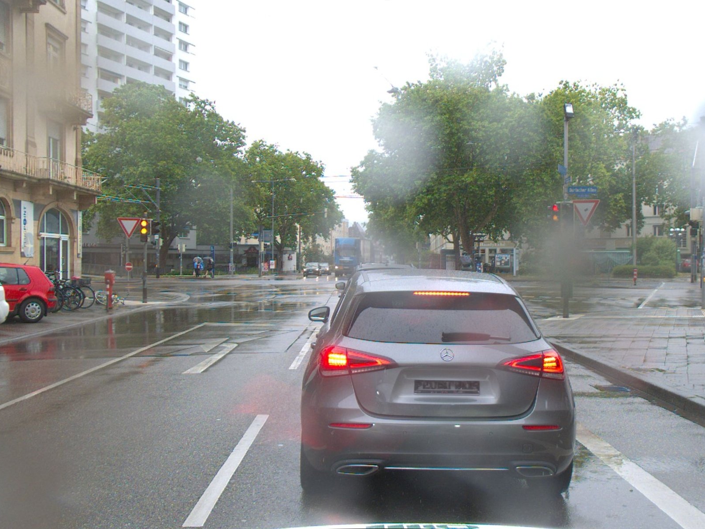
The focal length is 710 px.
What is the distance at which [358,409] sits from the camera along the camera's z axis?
163 inches

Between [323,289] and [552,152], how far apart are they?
58278 mm

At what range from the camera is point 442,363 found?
418 centimetres

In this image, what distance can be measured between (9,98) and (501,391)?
29740 mm

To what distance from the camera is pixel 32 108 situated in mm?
30921

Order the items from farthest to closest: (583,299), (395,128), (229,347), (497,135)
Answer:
(395,128)
(497,135)
(229,347)
(583,299)

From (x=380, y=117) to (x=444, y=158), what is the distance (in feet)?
30.1

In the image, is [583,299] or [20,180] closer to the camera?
[583,299]

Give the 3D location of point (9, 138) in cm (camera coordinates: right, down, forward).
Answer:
(-1374, -484, 2919)

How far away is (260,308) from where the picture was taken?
234 ft

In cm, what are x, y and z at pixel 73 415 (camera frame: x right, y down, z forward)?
(-290, 150, 756)

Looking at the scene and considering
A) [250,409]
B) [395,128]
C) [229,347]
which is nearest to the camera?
[250,409]

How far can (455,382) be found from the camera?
13.7 ft

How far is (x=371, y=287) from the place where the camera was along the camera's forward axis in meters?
4.28

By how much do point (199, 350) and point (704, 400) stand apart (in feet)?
27.7

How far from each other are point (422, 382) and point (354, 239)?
69667mm

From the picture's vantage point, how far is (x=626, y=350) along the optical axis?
11206 mm

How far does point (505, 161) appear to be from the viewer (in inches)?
2538

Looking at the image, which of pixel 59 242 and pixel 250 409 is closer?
pixel 250 409

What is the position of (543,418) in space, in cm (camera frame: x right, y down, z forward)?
(111, 85, 409)

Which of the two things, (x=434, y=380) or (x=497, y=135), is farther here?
(x=497, y=135)

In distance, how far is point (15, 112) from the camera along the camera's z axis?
2951 cm

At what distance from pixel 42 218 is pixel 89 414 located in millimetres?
26908
